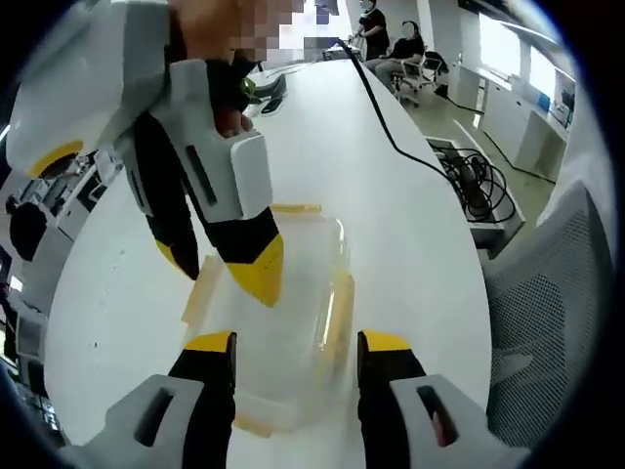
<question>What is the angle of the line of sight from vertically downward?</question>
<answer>Roughly 36 deg</answer>
